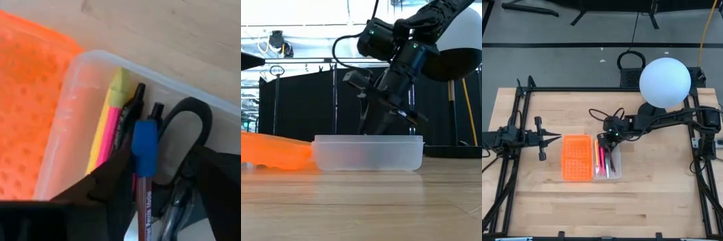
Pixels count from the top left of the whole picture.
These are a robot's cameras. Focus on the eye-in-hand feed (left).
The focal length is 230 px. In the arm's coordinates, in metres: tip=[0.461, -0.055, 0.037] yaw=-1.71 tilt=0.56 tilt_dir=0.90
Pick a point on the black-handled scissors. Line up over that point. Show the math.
Black-handled scissors: pixel (186, 124)
Spot straight below the gripper: (163, 153)
Gap right in the picture ≈ 0.002 m
Gap up in the picture ≈ 0.010 m
Picture right, in the arm's axes = (cos(yaw), sin(yaw)) = (cos(-1.71), sin(-1.71)) = (-0.139, -0.990)
Picture up, in the arm's axes = (-sin(yaw), cos(yaw)) = (0.990, -0.139)
Move = gap right × picture right + gap up × picture up = 0.002 × (-0.139, -0.990) + 0.010 × (0.990, -0.139) = (0.010, -0.003) m
Target = tip + move = (0.461, -0.055) + (0.010, -0.003) = (0.471, -0.058) m
Distance to move = √(0.010² + (-0.003)²) = 0.010 m
Lined up before moving (within 0.02 m)? 0.010 < 0.02, so yes
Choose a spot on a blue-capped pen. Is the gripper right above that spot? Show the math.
Blue-capped pen: pixel (143, 149)
Spot straight below the gripper: (163, 153)
Gap right in the picture ≈ -0.002 m
Gap up in the picture ≈ 0.005 m
Picture right, in the arm's axes = (cos(yaw), sin(yaw)) = (cos(-1.71), sin(-1.71)) = (-0.139, -0.990)
Picture up, in the arm's axes = (-sin(yaw), cos(yaw)) = (0.990, -0.139)
Move = gap right × picture right + gap up × picture up = -0.002 × (-0.139, -0.990) + 0.005 × (0.990, -0.139) = (0.005, 0.001) m
Target = tip + move = (0.461, -0.055) + (0.005, 0.001) = (0.466, -0.054) m
Distance to move = √(0.005² + 0.001²) = 0.005 m
Lined up (within 0.02 m)? 0.005 < 0.02, so yes
